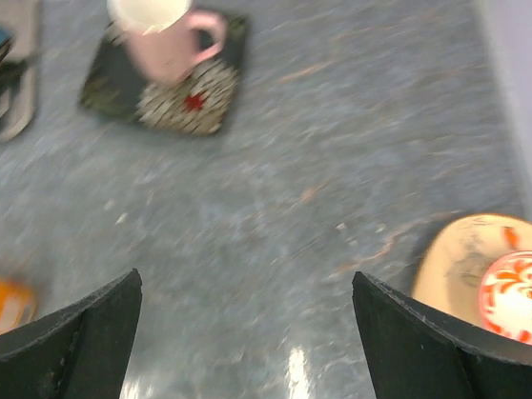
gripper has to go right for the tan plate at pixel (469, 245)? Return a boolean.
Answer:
True
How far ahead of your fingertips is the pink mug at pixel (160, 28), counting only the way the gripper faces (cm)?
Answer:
33
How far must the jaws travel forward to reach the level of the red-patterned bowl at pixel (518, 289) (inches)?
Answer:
5
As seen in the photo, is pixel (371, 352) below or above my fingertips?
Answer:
Below
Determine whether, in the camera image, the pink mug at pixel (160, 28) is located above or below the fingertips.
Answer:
Above
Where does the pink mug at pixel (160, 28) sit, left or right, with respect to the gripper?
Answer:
left
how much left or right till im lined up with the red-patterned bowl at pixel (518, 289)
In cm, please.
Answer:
29 right
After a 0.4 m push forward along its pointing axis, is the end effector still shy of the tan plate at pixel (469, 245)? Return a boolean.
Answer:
False
